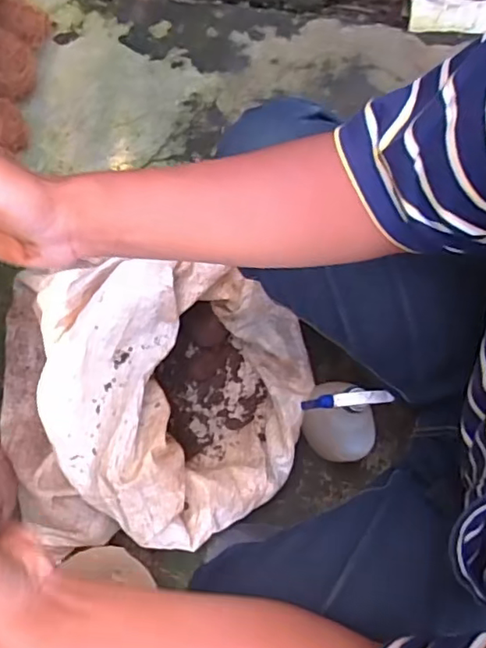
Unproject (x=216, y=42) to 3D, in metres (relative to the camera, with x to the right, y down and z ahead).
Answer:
(-0.048, -0.500, 1.025)

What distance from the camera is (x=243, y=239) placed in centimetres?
39.8

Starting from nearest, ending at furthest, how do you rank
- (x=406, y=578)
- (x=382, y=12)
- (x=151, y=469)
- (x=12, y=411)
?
(x=406, y=578), (x=151, y=469), (x=12, y=411), (x=382, y=12)

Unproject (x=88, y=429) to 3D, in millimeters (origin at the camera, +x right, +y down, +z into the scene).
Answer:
(-195, 134, 701)

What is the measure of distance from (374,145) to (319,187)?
44 mm

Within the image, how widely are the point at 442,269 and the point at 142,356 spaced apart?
1.243 ft

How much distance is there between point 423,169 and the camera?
36.6cm

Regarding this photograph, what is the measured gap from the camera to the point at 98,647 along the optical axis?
1.010ft

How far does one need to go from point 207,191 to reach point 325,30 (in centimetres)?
81.9

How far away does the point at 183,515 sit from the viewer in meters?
0.725

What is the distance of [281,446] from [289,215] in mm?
451

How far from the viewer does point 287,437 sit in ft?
2.543

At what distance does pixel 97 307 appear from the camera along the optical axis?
27.02 inches

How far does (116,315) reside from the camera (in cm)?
69.2

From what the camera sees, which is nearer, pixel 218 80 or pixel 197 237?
pixel 197 237

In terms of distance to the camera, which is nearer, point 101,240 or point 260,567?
point 101,240

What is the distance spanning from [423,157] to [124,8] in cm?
87.4

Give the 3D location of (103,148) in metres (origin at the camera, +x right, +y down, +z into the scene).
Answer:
(-0.238, -0.296, 0.963)

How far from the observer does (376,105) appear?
0.385 meters

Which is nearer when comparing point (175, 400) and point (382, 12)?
point (175, 400)

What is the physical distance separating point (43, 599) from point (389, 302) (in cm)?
37.5

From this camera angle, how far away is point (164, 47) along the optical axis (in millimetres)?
1013

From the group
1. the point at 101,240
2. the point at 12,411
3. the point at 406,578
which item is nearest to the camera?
the point at 101,240
